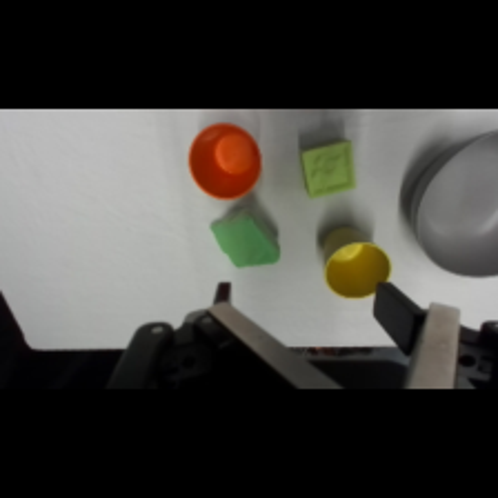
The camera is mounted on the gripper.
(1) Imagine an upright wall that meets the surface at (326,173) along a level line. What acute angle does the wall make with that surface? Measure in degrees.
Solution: 89°.
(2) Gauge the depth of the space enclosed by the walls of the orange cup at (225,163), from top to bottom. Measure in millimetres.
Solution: 76mm.
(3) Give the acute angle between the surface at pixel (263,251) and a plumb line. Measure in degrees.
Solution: 71°.
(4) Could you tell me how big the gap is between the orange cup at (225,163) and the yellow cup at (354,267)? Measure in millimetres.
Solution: 124mm.
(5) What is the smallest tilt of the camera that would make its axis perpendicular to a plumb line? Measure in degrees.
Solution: 66°.
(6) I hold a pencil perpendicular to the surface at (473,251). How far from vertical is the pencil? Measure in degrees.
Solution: 62°.
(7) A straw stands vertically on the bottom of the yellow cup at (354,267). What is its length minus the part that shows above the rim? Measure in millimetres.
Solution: 74mm.
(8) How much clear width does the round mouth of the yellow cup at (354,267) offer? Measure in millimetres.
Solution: 77mm.
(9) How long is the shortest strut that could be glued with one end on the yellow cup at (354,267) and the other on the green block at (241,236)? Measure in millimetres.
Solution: 56mm.
